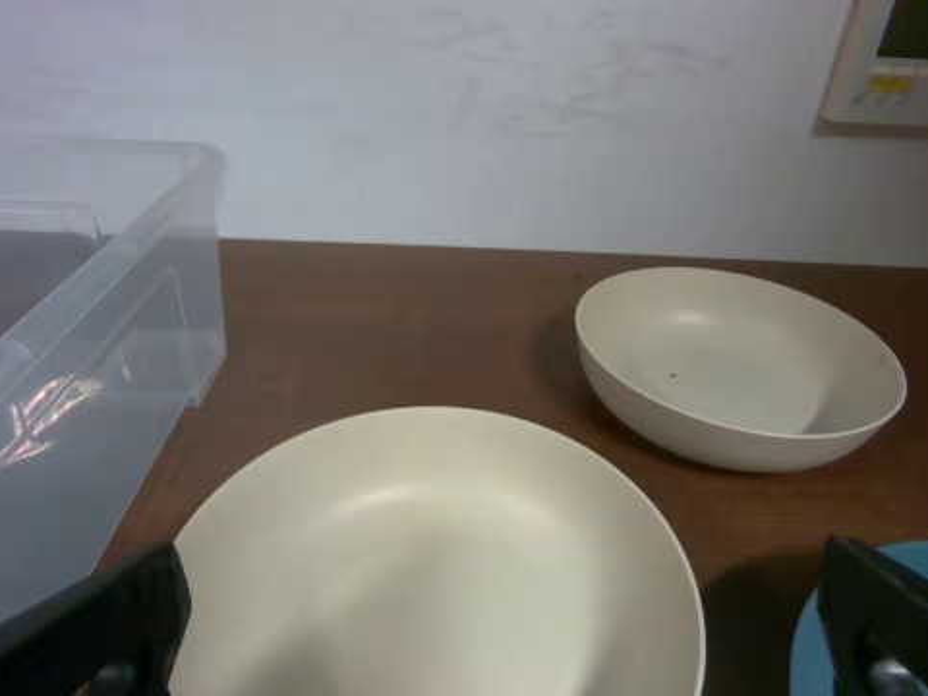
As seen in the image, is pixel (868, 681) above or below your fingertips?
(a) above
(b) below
(b)
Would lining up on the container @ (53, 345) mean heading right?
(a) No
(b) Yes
(a)
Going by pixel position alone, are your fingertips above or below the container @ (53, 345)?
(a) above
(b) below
(b)
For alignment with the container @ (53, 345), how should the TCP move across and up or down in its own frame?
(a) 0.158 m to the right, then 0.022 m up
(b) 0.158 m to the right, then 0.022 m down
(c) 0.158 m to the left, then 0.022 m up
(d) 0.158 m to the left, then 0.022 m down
(d)
